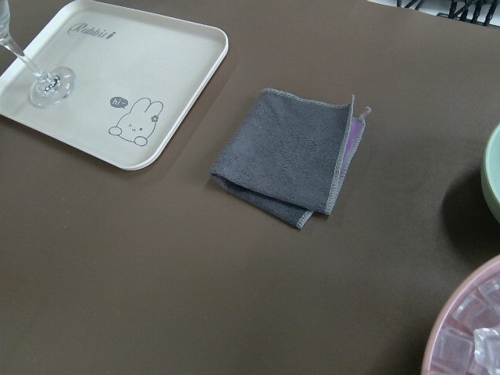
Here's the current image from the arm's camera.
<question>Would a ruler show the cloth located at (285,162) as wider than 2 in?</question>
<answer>yes</answer>
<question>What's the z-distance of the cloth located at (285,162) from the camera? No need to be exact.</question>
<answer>14 in</answer>
